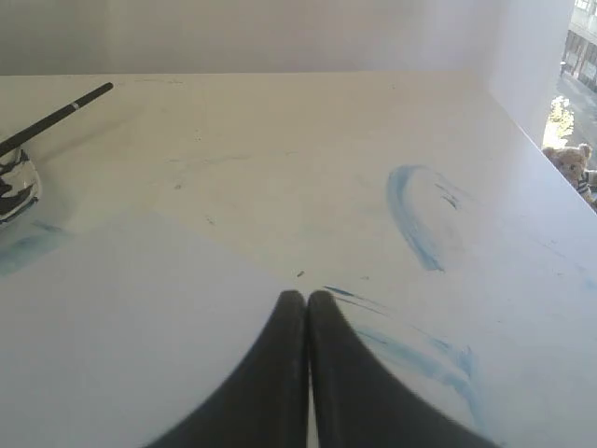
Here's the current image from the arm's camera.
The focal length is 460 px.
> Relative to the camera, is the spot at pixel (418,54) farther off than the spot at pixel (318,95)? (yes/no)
Yes.
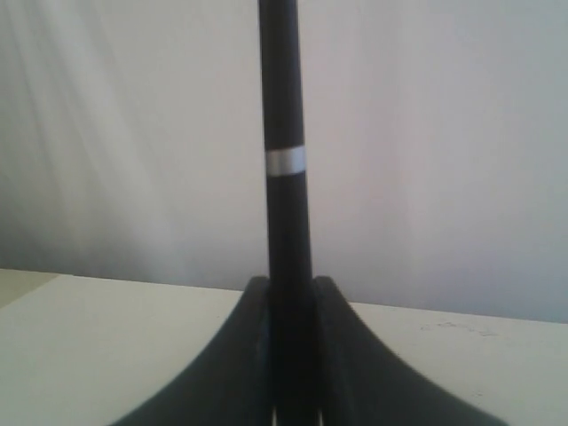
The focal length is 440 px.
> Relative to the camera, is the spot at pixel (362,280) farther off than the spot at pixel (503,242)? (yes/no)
Yes.
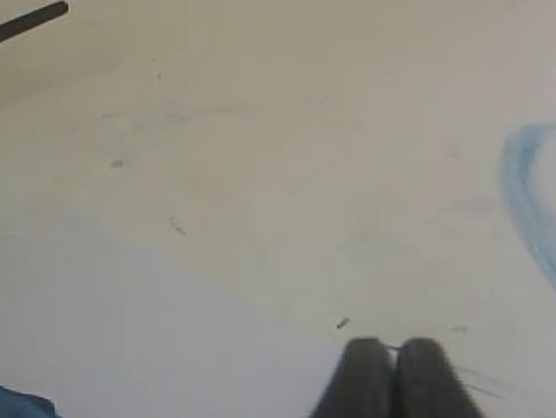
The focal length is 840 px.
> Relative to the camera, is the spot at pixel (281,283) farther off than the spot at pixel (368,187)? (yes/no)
No.
